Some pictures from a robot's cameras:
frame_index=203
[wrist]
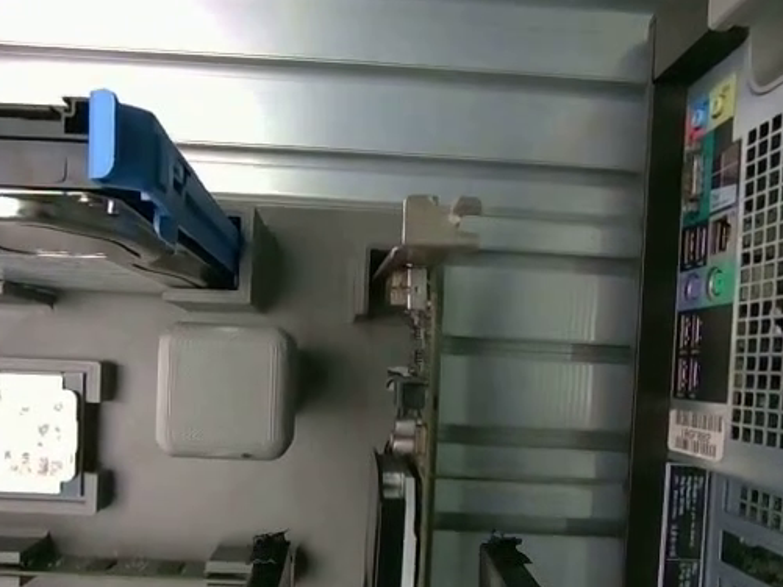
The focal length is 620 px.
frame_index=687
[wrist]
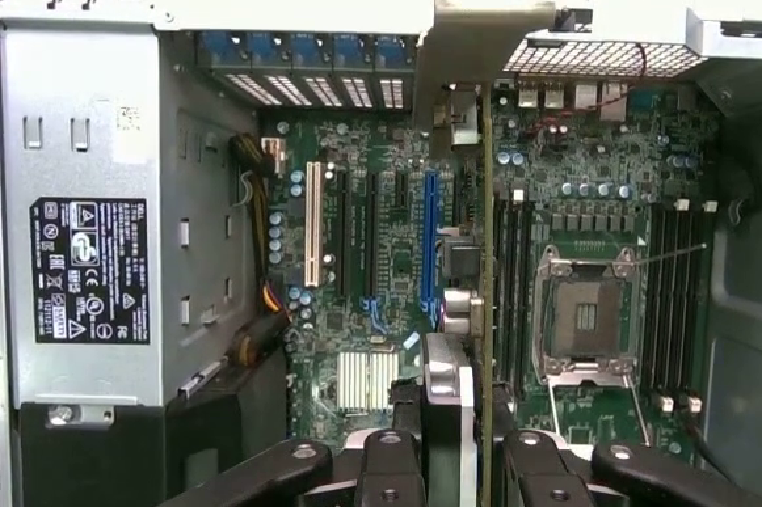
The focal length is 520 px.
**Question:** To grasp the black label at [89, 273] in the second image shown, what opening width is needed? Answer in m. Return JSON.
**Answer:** {"estimate_m": 0.050}

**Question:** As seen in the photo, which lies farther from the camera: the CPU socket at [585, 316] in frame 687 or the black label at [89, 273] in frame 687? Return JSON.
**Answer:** {"estimate": "CPU socket"}

